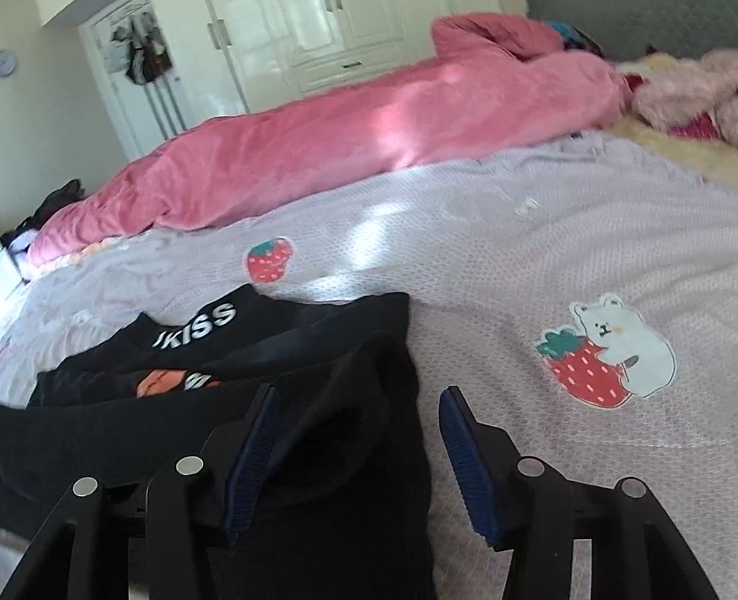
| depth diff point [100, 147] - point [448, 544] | 2272 mm. |
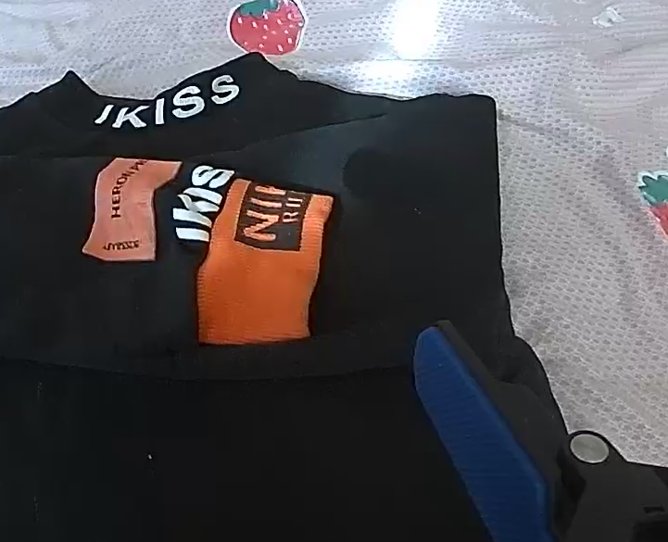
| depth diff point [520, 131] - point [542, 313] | 73 mm. |
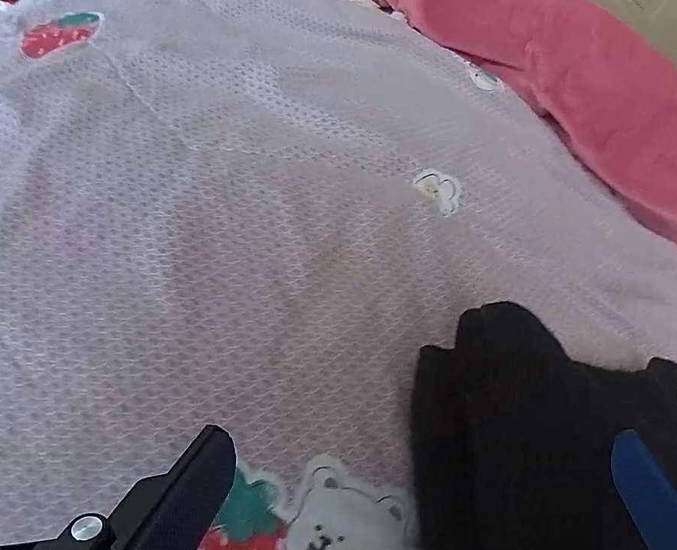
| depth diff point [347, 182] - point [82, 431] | 112 mm. |
